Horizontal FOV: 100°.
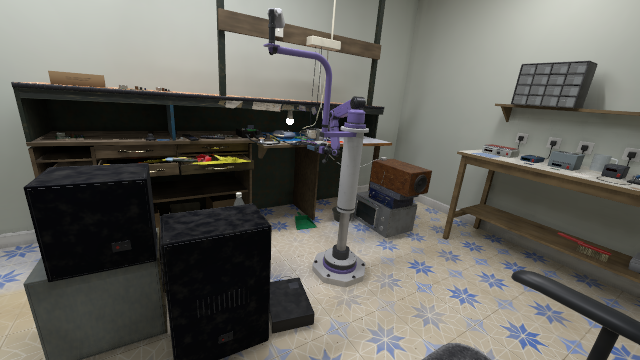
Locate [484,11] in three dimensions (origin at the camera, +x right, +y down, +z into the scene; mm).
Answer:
(1523, -1560, 2498)

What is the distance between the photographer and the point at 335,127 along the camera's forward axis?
1.941 metres

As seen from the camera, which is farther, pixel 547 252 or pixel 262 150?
pixel 547 252

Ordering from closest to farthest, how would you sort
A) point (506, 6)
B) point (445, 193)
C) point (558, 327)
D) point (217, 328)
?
point (217, 328)
point (558, 327)
point (506, 6)
point (445, 193)

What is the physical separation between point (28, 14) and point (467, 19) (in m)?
3.381

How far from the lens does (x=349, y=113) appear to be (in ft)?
5.093

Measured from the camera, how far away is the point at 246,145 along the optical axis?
2067mm

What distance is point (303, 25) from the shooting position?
8.089 feet

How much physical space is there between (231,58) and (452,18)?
224.6cm

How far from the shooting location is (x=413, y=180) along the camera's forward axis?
212.3 cm

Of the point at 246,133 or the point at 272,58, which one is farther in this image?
the point at 272,58

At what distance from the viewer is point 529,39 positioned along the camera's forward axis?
2229mm

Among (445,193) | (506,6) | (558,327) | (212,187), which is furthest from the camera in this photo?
(445,193)

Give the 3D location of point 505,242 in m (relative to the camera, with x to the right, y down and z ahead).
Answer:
(1.695, 0.571, 2.466)

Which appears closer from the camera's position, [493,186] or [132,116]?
[132,116]

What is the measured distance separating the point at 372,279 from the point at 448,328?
0.509 meters

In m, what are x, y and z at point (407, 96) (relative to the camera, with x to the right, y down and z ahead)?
(1.077, -1.028, 3.322)

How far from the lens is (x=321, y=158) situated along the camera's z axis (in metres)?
2.975

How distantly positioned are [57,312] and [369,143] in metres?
2.165

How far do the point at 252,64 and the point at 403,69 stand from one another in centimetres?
186.2

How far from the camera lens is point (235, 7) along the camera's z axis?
2.142 metres

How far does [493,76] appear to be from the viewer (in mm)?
2485

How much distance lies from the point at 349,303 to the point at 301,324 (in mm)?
333
